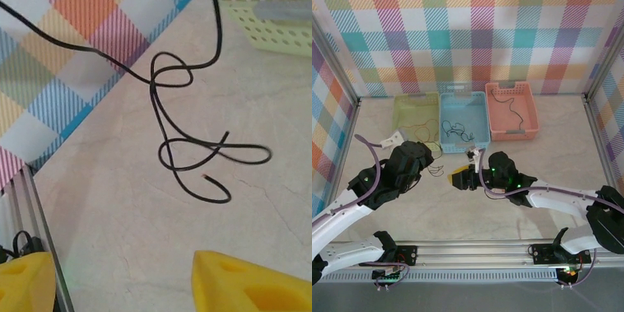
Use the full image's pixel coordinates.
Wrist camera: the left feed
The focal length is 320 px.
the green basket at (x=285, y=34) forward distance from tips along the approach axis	27 cm
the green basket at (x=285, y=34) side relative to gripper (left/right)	Right
